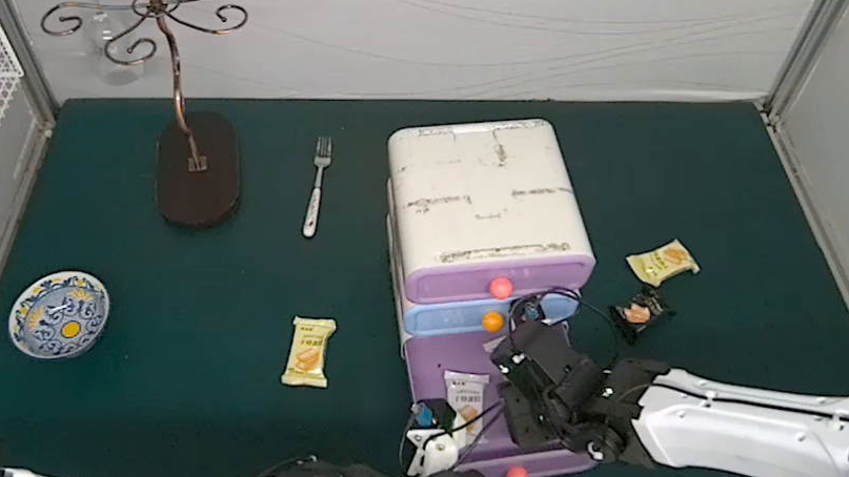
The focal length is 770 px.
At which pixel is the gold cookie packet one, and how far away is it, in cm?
(308, 347), 94.8 cm
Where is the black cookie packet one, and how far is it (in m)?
(630, 320), 0.984 m
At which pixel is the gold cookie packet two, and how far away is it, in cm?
(655, 267), 103.1 cm
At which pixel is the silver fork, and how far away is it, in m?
(322, 154), 1.162 m
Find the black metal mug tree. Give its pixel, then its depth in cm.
(197, 164), 112.9 cm
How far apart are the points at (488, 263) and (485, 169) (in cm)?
11.8
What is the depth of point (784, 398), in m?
0.552
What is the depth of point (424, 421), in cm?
68.1
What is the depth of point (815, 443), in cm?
50.0
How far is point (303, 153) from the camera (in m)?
1.158
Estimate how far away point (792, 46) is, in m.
1.188
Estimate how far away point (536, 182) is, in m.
0.850
